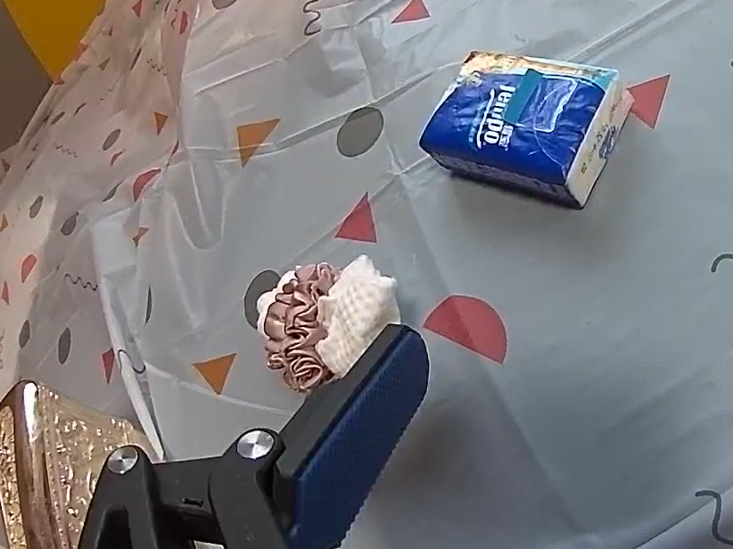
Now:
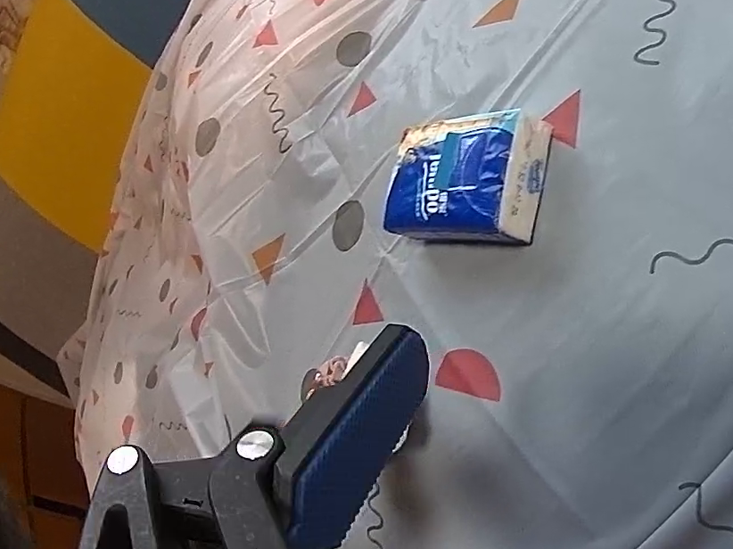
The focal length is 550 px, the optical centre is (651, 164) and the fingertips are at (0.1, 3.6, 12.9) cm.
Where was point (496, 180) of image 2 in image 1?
[576, 131]
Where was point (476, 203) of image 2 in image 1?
[547, 148]
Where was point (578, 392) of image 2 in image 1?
[602, 375]
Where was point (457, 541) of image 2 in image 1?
[400, 506]
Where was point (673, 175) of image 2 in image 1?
out of view
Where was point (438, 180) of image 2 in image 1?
[506, 112]
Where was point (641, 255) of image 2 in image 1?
[704, 251]
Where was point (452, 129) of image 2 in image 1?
[533, 67]
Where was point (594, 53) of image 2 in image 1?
[690, 45]
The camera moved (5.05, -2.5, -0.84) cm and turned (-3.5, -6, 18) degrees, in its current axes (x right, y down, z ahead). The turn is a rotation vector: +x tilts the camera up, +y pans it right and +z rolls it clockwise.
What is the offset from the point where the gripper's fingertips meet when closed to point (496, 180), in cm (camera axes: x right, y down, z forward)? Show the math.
Match in image 1: (576, 131)
Lens distortion: small
Corrected for the turn = (576, 131) rotated by (3.5, 6, -18) degrees = (621, 114)
Parallax in x = 621 - 496 = 125 px
Pixels from centre = 621 - 651 = -30 px
Depth = (focal length × move right - pixels from centre × move ahead) / parallax = (550 × 5.05 - (-30) × (-0.84)) / 125 = (2777.5 - 25.2) / 125 = 2752.3 / 125 = 22.0 cm
Right of the camera ≈ -6.4 cm
Down from the camera ≈ 0.6 cm
Offset = (right, down, depth) - fingertips = (-6.4, 0.6, 22.0) - (0.1, 3.6, 12.9) = (-6.5, -3.0, 9.1) cm
Would the fingertips close on that exact spot? no
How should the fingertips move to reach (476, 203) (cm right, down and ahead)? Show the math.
Match in image 1: (547, 148)
Lens distortion: small
Corrected for the turn = (547, 148) rotated by (3.5, 6, -18) degrees = (600, 139)
Parallax in x = 600 - 476 = 124 px
Pixels from centre = 600 - 651 = -51 px
Depth = (focal length × move right - pixels from centre × move ahead) / parallax = (550 × 5.05 - (-51) × (-0.84)) / 124 = (2777.5 - 42.84) / 124 = 2734.66 / 124 = 22.1 cm
Right of the camera ≈ -7.3 cm
Down from the camera ≈ 1.6 cm
Offset = (right, down, depth) - fingertips = (-7.3, 1.6, 22.1) - (0.1, 3.6, 12.9) = (-7.4, -2.0, 9.2) cm
Would the fingertips close on that exact spot? no
